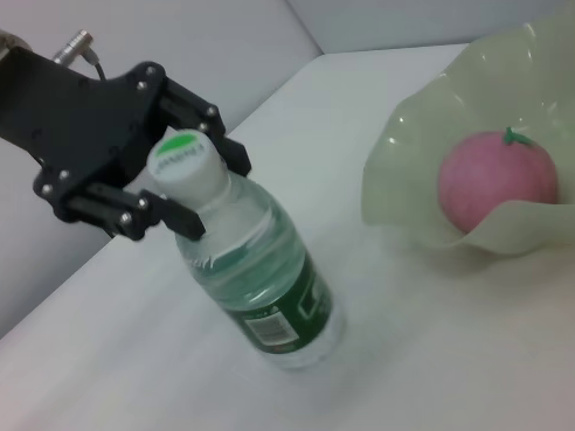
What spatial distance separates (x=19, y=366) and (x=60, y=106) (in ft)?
1.407

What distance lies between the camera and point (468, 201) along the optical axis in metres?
0.387

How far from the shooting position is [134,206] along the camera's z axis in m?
0.331

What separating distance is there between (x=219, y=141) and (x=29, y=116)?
0.311 feet

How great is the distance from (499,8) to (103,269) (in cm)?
48.0

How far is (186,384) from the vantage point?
0.502 meters

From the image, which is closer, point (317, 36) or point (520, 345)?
point (520, 345)

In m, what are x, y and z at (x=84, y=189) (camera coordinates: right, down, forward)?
(-0.096, -0.012, 0.338)

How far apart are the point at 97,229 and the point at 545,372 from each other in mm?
643

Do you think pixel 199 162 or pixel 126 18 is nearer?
pixel 199 162

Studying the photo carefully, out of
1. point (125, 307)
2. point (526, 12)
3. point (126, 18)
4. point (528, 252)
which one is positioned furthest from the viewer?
point (126, 18)

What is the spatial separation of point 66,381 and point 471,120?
0.401 metres

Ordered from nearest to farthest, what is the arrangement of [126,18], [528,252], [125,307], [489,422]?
1. [489,422]
2. [528,252]
3. [125,307]
4. [126,18]

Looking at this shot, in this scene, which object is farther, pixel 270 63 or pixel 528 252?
pixel 270 63

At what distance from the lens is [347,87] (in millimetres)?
758

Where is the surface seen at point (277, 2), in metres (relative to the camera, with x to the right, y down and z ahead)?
(-0.012, -0.262, 0.868)

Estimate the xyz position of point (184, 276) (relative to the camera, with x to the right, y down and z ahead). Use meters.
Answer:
(-0.093, 0.055, 0.639)

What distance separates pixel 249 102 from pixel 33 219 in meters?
0.293

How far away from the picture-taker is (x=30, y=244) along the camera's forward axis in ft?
2.742

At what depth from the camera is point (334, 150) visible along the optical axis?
65.4 centimetres

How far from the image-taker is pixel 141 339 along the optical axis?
59.5 centimetres

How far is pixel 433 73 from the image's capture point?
654 millimetres

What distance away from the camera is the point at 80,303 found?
2.421ft
